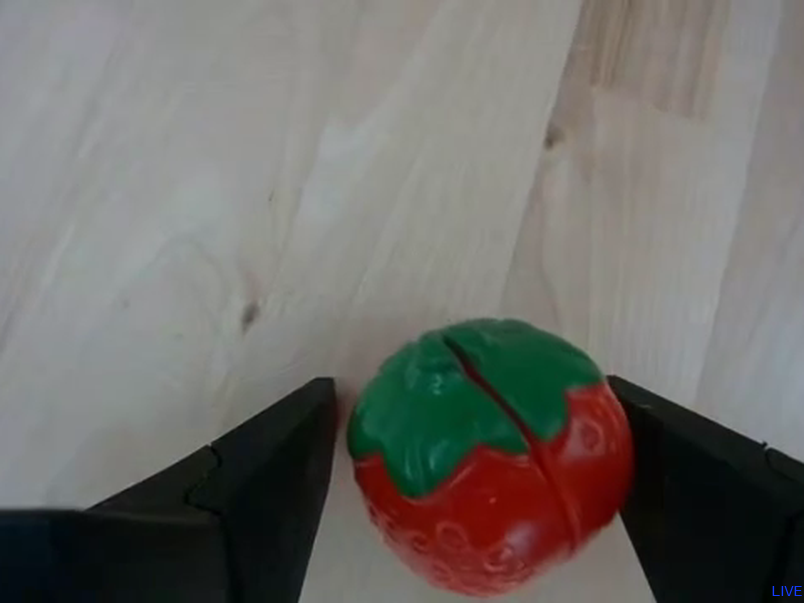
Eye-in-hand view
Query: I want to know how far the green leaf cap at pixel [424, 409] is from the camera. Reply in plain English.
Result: Its depth is about 3.3in.
